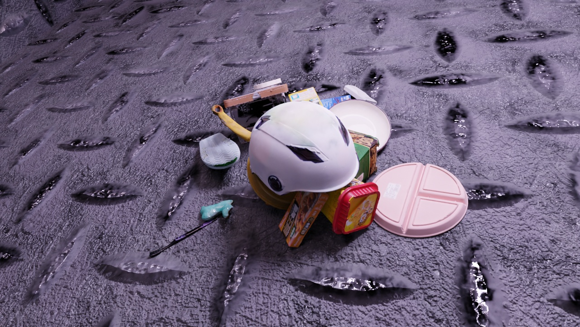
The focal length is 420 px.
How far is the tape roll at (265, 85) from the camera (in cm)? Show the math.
Edges: (253, 88), (281, 80)
Actual span across the line of sight ≈ 8.8 cm
Span in the image = sqrt((281 - 253)^2 + (88 - 80)^2) = 29 px
Depth = focal length * actual span / span in the image = 420 * 8.8 / 29 = 127.4 cm
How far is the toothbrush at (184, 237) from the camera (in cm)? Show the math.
Edges: (149, 256), (218, 217)
Actual span across the line of sight ≈ 19.9 cm
Span in the image = sqrt((218 - 149)^2 + (256 - 217)^2) = 79 px
Depth = focal length * actual span / span in the image = 420 * 19.9 / 79 = 105.8 cm
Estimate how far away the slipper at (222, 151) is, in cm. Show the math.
Edges: (199, 151), (240, 151)
Actual span across the line of sight ≈ 12.0 cm
Span in the image = 240 - 199 = 41 px
Depth = focal length * actual span / span in the image = 420 * 12.0 / 41 = 122.9 cm
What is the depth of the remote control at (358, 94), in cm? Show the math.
Edges: (345, 85), (375, 104)
Actual span across the line of sight ≈ 11.3 cm
Span in the image = sqrt((375 - 345)^2 + (104 - 85)^2) = 36 px
Depth = focal length * actual span / span in the image = 420 * 11.3 / 36 = 131.8 cm
